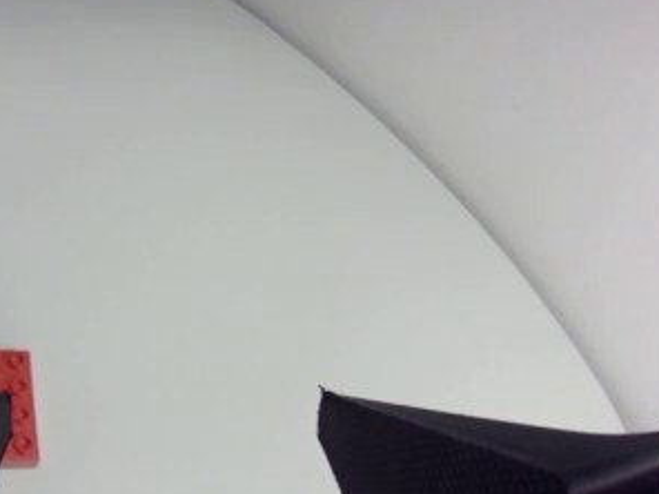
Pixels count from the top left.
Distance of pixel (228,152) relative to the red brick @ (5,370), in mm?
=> It's about 314 millimetres.
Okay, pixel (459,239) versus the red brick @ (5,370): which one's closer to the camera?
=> Going with the red brick @ (5,370).
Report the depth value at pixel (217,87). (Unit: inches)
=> About 21.8 inches.
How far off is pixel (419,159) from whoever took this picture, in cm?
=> Depth: 74.4 centimetres.
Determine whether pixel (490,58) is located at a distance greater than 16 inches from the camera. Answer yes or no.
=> yes
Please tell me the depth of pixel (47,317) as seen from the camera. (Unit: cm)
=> It's roughly 27.1 centimetres from the lens.
